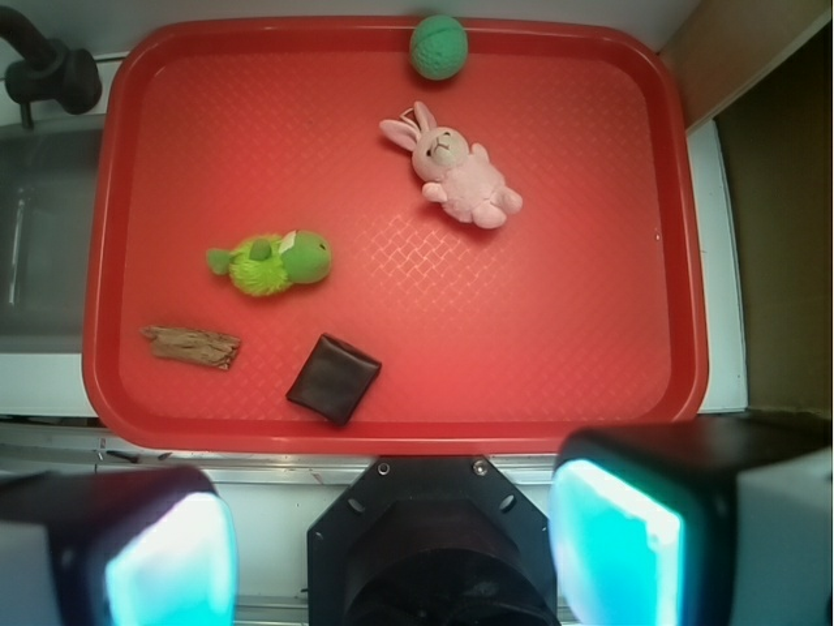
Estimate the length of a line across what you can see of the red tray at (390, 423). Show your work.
Actual span ≈ 40.2 cm
Edges: (93, 236), (696, 236)
Span in the image = 696 − 93 = 603 px
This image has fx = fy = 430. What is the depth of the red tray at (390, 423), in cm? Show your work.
Depth = focal length × actual span / span in the image = 430 × 40.2 / 603 = 28.7 cm
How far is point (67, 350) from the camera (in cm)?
28.5
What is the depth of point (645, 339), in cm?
28.3
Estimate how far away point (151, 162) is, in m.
0.290
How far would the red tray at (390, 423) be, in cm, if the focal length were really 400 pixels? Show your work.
Depth = focal length × actual span / span in the image = 400 × 40.2 / 603 = 26.7 cm
